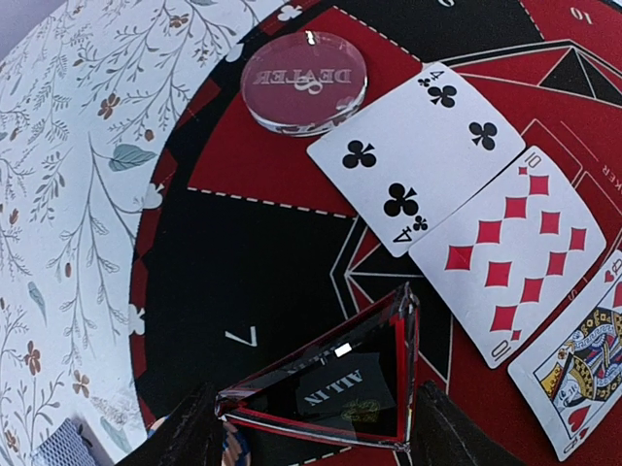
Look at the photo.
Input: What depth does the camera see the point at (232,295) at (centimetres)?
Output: 13 cm
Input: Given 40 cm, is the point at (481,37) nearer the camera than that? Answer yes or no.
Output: yes
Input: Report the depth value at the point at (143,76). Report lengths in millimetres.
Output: 173 mm
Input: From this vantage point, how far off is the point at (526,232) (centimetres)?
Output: 12 cm
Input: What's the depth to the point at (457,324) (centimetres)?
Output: 12 cm
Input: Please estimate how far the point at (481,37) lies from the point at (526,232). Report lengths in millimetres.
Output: 114 mm
